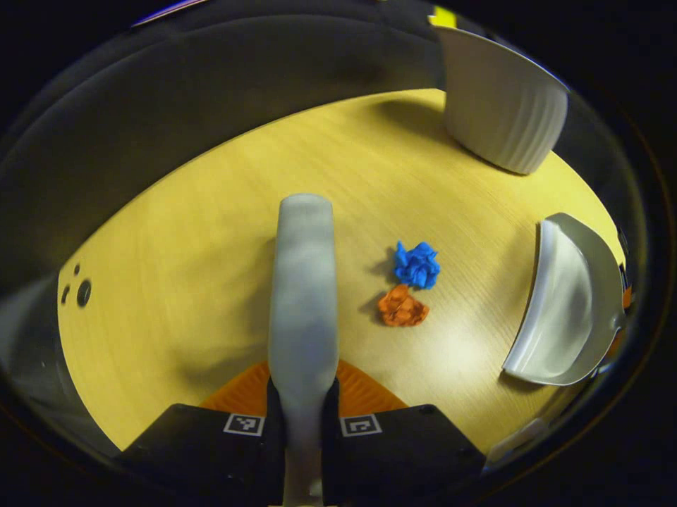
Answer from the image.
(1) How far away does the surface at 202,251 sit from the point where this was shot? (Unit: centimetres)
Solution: Depth: 20 cm.
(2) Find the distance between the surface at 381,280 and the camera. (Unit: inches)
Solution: About 7 in.
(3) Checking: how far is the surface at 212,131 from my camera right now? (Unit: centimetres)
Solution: That's 26 cm.
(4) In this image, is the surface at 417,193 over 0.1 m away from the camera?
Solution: Yes.
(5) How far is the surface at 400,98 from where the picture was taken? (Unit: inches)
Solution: The camera is 14 in from the surface at 400,98.
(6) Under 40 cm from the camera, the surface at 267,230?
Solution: Yes.
